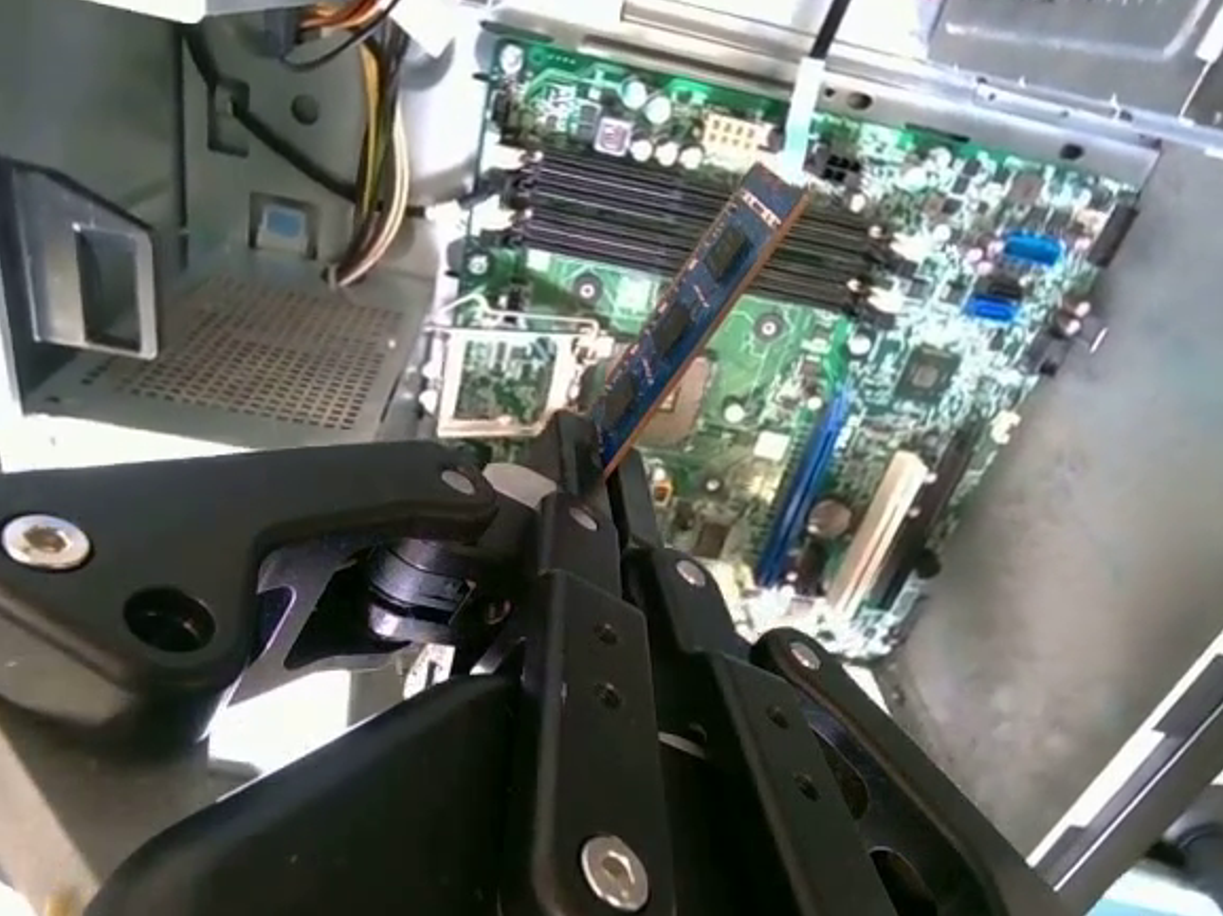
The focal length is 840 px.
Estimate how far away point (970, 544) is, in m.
0.38
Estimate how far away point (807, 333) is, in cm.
33.8
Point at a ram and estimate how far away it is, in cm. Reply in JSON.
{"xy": [701, 307], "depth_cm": 14.1}
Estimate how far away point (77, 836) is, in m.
0.06
